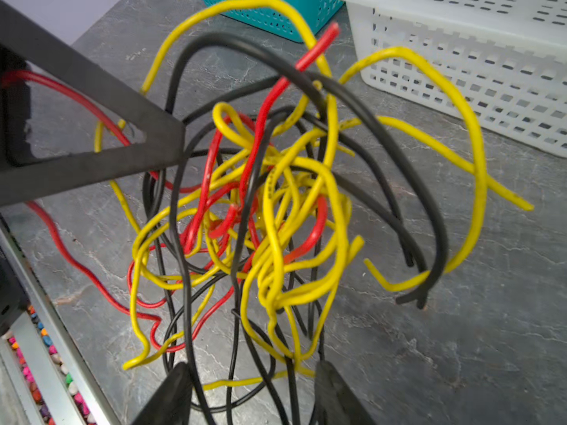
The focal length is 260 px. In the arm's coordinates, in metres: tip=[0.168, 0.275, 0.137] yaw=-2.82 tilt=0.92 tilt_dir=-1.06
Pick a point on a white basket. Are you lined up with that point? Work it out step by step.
White basket: pixel (503, 61)
Spot straight below the gripper: (289, 365)
Gap right in the picture ≈ 0.157 m
Gap up in the picture ≈ 0.165 m
Picture right, in the arm's axes = (cos(yaw), sin(yaw)) = (cos(-2.82), sin(-2.82)) = (-0.949, -0.316)
Picture up, in the arm's axes = (-sin(yaw), cos(yaw)) = (0.316, -0.949)
Move = gap right × picture right + gap up × picture up = 0.157 × (-0.949, -0.316) + 0.165 × (0.316, -0.949) = (-0.097, -0.206) m
New position = tip + move = (0.168, 0.275) + (-0.097, -0.206) = (0.071, 0.069) m
Distance to move = √((-0.097)² + (-0.206)²) = 0.228 m
Lined up (within 0.02 m)? 0.228 ≥ 0.02, so no
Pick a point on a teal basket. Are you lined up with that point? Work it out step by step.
Teal basket: pixel (252, 18)
Spot straight below the gripper: (289, 365)
Gap right in the picture ≈ -0.019 m
Gap up in the picture ≈ 0.383 m
Picture right, in the arm's axes = (cos(yaw), sin(yaw)) = (cos(-2.82), sin(-2.82)) = (-0.949, -0.316)
Picture up, in the arm's axes = (-sin(yaw), cos(yaw)) = (0.316, -0.949)
Move = gap right × picture right + gap up × picture up = -0.019 × (-0.949, -0.316) + 0.383 × (0.316, -0.949) = (0.139, -0.357) m
New position = tip + move = (0.168, 0.275) + (0.139, -0.357) = (0.307, -0.082) m
Distance to move = √(0.139² + (-0.357)²) = 0.383 m
Lined up (within 0.02 m)? 0.383 ≥ 0.02, so no
